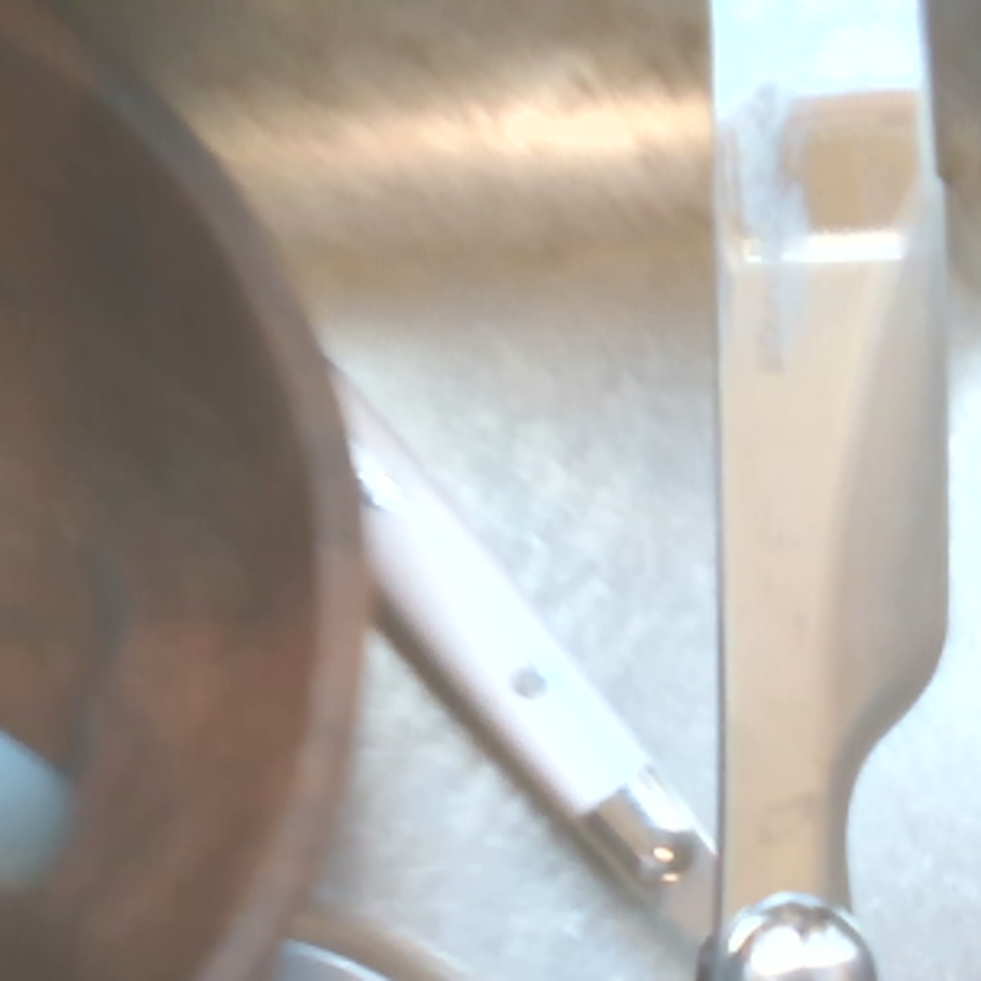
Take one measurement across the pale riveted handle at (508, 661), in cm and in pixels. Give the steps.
True span ≈ 1.8 cm
Edge pixels: (452, 706), (549, 630)
Span in the image = sqrt((549 - 452)^2 + (706 - 630)^2) = 123 px
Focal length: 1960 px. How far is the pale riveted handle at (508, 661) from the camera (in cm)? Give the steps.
Distance from the camera = focal length * true span / span in the image = 1960 * 1.8 / 123 = 28.7 cm
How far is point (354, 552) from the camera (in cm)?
23.2
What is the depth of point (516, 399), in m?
0.29
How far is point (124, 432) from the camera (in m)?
0.27
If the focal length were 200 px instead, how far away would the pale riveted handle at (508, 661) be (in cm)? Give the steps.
Distance from the camera = focal length * true span / span in the image = 200 * 1.8 / 123 = 2.9 cm
